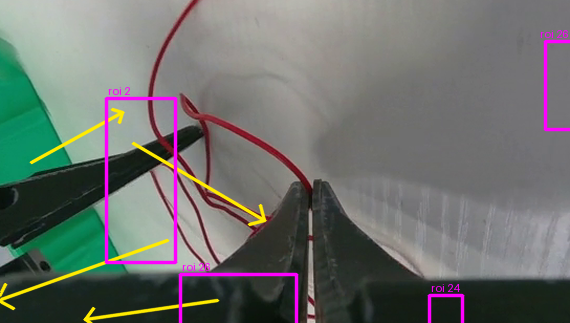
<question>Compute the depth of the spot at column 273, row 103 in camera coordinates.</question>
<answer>~0.157 m</answer>
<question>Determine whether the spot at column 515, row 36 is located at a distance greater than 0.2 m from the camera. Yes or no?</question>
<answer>No</answer>
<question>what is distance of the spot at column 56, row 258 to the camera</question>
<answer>~0.474 m</answer>
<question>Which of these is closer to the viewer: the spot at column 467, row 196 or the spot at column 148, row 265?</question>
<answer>The spot at column 467, row 196</answer>
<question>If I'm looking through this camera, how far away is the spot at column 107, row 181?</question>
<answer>~0.175 m</answer>
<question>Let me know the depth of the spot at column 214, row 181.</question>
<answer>~0.231 m</answer>
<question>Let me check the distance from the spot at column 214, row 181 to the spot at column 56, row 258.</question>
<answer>~0.323 m</answer>
